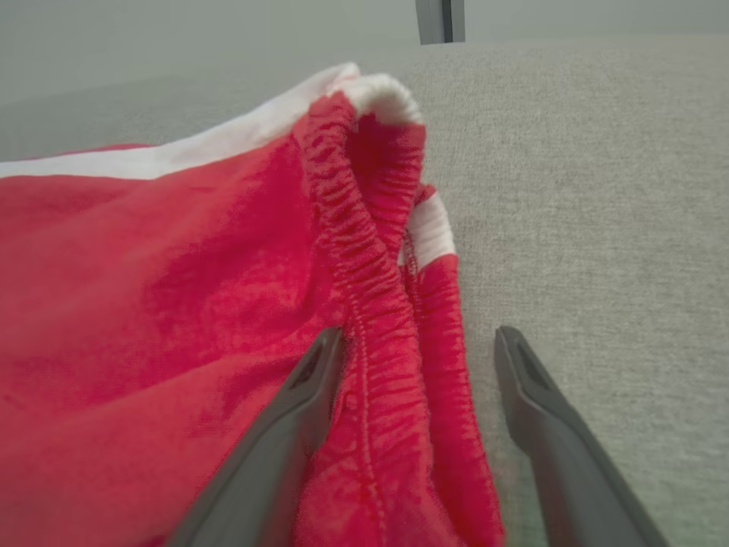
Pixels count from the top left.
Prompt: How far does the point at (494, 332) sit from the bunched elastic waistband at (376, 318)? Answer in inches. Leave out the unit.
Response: 1.4

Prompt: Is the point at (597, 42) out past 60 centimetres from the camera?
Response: No.

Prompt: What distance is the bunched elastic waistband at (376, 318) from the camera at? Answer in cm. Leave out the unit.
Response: 9.9

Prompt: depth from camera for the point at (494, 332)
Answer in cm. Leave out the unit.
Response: 10.4

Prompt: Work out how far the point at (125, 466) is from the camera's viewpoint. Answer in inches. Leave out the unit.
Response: 3.6

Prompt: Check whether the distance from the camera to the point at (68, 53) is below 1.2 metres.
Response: Yes.

